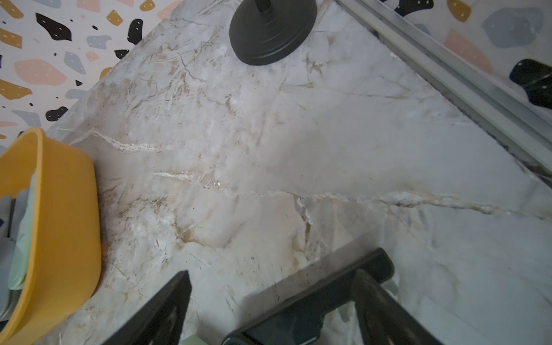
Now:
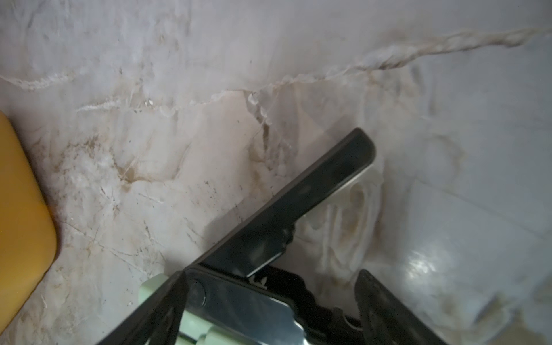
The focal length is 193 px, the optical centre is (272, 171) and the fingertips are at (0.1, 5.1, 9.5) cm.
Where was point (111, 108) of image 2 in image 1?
[184, 179]
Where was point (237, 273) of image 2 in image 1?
out of view
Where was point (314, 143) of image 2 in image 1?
[345, 246]
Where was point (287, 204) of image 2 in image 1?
[324, 296]
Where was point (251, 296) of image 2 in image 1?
out of view
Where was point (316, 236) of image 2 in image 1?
[342, 328]
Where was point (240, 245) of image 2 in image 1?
[277, 323]
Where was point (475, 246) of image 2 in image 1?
out of view
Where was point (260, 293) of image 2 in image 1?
out of view
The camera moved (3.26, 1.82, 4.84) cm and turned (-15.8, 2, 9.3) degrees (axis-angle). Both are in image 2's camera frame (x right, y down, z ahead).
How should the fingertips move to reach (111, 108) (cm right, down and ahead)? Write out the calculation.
Match in image 1: (184, 179)
Lens distortion: small
With the camera's turn undone = (184, 179) rotated by (15.8, -2, -9.3) degrees = (172, 140)
Disparity in x = 172 − 111 = 61 px
Pixels from centre = 172 − 272 = -100 px
Depth = (focal length × move right − pixels from centre × move ahead) / disparity = (193 × 3.26 − (-100) × 4.84) / 61 = (629.18 − (-484)) / 61 = 1113.18 / 61 = 18.2 cm
Right of the camera ≈ -15.2 cm
Down from the camera ≈ -5.5 cm
From the fingertips = (right, down, depth) − fingertips = (-15.2, -5.5, 18.2) − (0.1, 5.1, 9.5) = (-15.3, -10.6, 8.7) cm
Would the fingertips close on that exact spot? no
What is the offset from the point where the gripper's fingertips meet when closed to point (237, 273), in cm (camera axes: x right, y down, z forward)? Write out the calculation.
Match in image 1: out of view, so can't triangulate
Depth ≈ 11.1 cm
Right of the camera ≈ -2.0 cm
Down from the camera ≈ 5.5 cm
From the fingertips = (right, down, depth) − fingertips = (-2.0, 5.5, 11.1) − (0.1, 5.1, 9.5) = (-2.1, 0.4, 1.6) cm
Would the fingertips close on that exact spot? maybe
